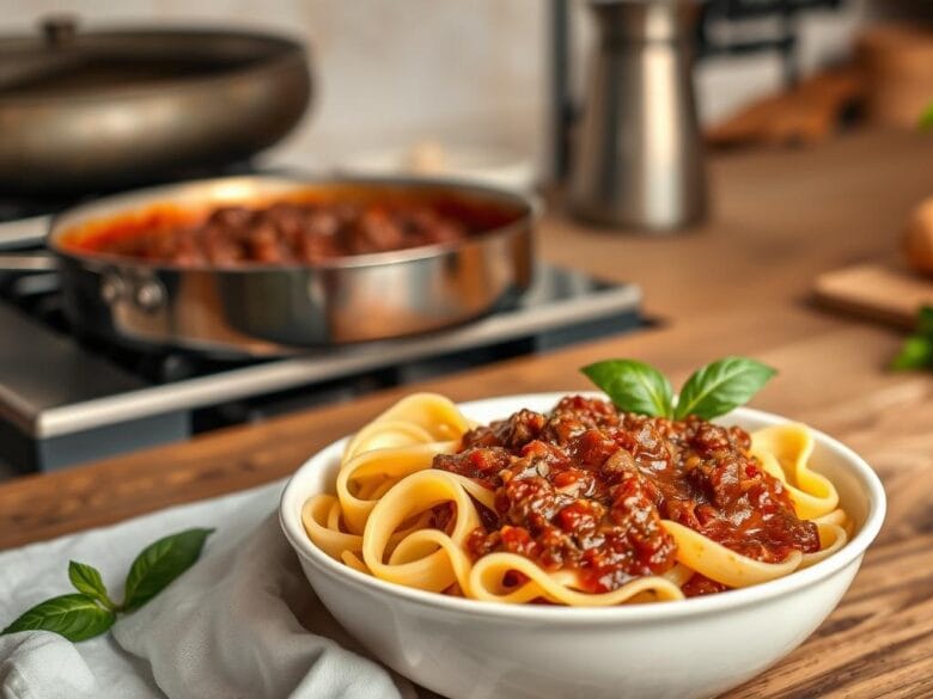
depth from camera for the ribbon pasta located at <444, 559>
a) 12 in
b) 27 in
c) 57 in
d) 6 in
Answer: b
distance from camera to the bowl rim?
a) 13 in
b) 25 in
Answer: b
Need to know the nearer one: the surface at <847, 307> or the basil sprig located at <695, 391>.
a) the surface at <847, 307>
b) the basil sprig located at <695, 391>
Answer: b
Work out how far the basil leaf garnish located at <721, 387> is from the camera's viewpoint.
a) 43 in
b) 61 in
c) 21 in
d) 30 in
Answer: d
